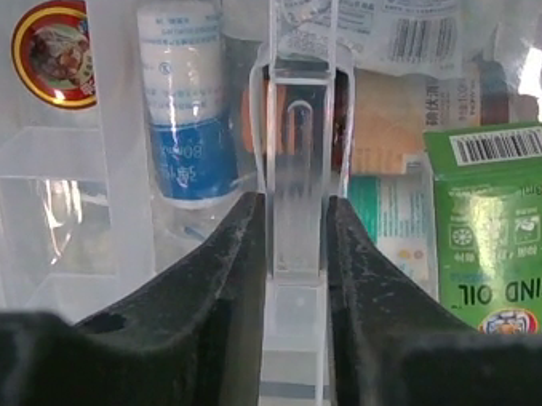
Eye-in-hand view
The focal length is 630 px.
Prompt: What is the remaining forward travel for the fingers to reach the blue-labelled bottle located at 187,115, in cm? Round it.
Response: 8 centimeters more.

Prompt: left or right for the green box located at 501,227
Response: Pretty sure it's right.

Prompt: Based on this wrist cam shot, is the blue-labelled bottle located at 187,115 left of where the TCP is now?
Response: yes

